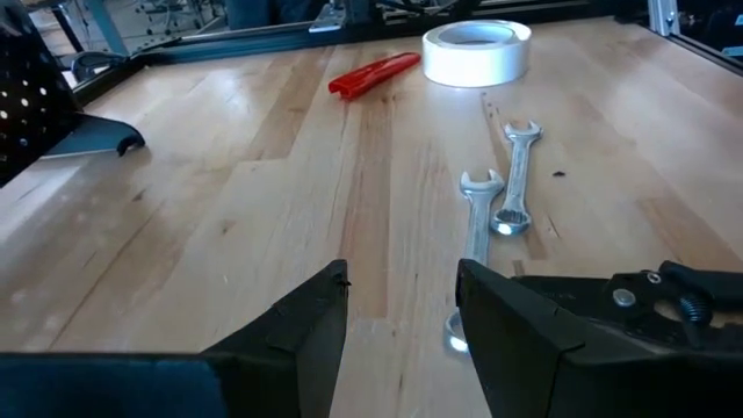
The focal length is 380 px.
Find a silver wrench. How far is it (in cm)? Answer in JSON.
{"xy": [481, 192], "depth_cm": 24.8}
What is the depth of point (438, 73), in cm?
40.1
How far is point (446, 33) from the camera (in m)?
0.430
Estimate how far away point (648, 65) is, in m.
0.380
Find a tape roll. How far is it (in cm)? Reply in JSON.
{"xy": [476, 50], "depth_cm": 36.5}
